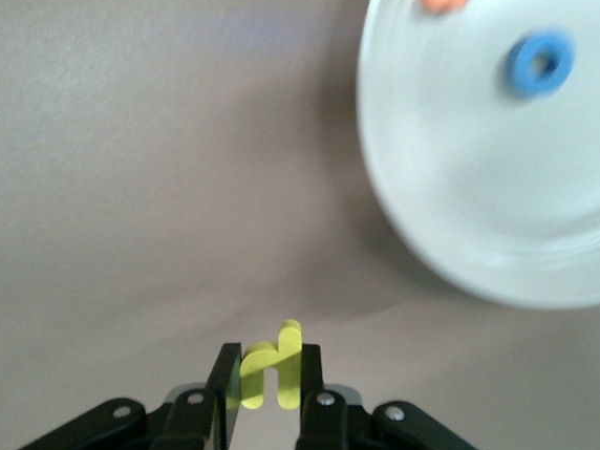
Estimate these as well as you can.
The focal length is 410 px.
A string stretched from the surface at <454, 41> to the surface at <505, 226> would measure 8.8 cm.
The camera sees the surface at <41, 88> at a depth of 17.0 cm.
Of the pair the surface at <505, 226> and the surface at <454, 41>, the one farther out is the surface at <505, 226>.
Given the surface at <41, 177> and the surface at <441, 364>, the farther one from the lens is the surface at <441, 364>.
